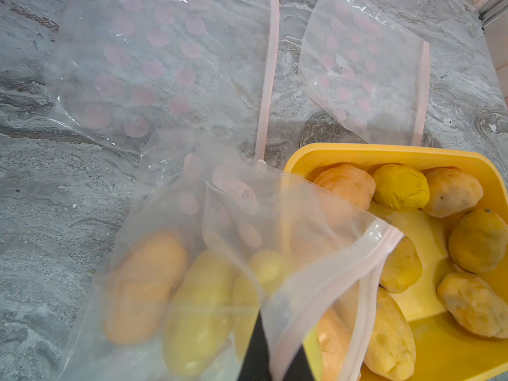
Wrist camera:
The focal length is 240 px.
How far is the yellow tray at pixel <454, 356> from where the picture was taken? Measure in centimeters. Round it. around 29 cm
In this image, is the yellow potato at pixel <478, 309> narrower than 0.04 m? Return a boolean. false
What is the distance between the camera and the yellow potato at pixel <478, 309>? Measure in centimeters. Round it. around 30 cm
